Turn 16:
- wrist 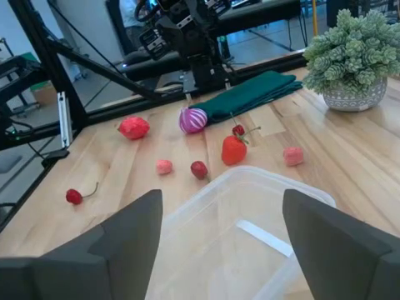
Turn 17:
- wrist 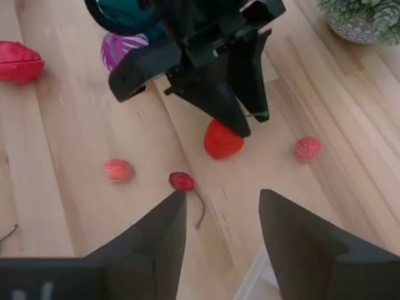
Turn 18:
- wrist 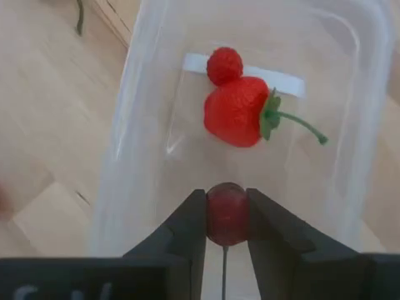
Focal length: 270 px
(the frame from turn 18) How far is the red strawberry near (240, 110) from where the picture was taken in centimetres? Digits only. 14.8
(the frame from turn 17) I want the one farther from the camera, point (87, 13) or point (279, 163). point (87, 13)
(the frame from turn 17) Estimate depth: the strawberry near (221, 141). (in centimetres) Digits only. 26.5
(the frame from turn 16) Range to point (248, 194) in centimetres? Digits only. 34.3
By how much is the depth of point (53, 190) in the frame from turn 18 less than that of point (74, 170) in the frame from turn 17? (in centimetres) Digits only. 11.3
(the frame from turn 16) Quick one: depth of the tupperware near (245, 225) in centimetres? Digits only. 29.9
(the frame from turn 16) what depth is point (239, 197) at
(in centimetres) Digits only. 34.1
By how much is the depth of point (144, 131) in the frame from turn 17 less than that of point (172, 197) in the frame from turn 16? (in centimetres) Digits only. 7.2
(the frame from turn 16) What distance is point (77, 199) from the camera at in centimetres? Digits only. 42.4
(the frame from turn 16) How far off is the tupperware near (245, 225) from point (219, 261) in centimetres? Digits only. 5.2
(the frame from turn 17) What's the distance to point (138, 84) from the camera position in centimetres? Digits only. 17.3
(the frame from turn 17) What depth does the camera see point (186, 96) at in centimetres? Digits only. 23.8
